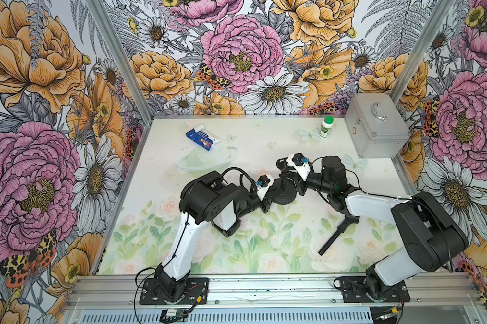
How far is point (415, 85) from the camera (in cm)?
103.7
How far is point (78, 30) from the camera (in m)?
0.782
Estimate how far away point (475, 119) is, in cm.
75.6
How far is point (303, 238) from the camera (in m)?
0.863
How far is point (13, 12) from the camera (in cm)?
57.2
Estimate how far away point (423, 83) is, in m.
0.981
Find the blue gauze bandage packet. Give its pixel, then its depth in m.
(206, 140), 1.098 m
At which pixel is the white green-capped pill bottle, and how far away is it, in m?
(327, 123), 1.091 m
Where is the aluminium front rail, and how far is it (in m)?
(226, 288), 0.774 m
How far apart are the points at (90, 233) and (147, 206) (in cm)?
19.1
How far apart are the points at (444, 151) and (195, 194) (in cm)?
87.2
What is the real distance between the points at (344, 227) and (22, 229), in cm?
92.2
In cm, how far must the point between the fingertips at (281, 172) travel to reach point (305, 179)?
10.8
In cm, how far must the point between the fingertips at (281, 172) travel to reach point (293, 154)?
12.7
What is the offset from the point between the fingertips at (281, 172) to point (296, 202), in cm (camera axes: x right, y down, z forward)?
6.3, 12.2, 7.2
